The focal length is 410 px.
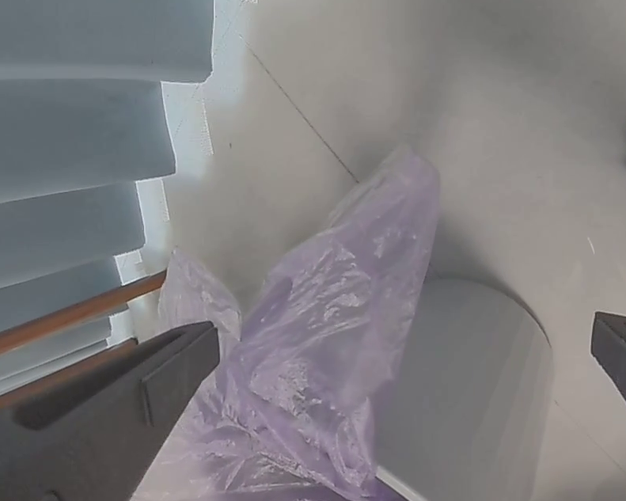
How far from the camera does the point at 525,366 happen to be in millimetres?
292

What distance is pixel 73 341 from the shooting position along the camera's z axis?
0.859m

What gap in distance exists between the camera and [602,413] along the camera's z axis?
339 mm

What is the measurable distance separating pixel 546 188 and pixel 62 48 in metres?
0.461

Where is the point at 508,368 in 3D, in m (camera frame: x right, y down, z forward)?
(0.133, 0.090, 0.274)

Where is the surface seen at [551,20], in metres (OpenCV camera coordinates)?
(0.187, -0.177, 0.250)

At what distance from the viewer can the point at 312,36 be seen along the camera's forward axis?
404mm

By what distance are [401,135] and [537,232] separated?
15.8cm

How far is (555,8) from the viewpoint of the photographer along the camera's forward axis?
0.244 meters

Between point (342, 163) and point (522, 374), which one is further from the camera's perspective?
point (342, 163)

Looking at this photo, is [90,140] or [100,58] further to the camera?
[90,140]

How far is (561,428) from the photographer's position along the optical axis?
37.3 centimetres

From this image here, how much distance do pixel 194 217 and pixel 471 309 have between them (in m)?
0.463

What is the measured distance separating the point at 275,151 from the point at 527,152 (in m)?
0.298

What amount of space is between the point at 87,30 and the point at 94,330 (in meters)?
0.744

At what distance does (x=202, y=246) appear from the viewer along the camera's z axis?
0.658 metres

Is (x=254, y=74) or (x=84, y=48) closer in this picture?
(x=84, y=48)

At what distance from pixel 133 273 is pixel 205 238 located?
0.303 meters

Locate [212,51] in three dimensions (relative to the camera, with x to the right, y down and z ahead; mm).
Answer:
(-147, -261, 515)

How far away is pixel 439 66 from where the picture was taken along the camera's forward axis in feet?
1.071

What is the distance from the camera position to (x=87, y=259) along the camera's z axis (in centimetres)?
66.1

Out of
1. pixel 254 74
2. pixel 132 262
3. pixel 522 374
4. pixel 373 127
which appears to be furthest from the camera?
pixel 132 262

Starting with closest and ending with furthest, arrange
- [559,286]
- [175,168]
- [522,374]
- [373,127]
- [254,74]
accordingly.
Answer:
[522,374]
[559,286]
[373,127]
[254,74]
[175,168]
